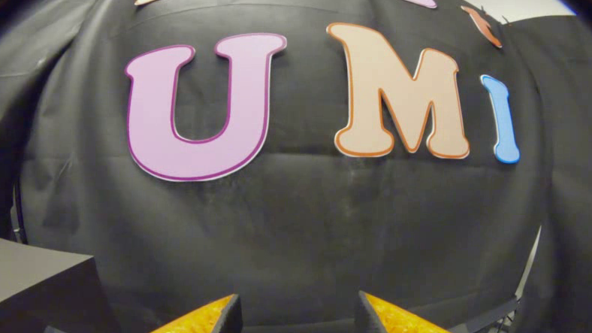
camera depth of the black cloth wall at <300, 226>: 29.2 centimetres.
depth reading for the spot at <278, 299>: 29.0 centimetres.
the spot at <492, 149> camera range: 34.7 centimetres.
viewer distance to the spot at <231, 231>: 28.5 centimetres.
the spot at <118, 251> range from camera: 26.5 centimetres.
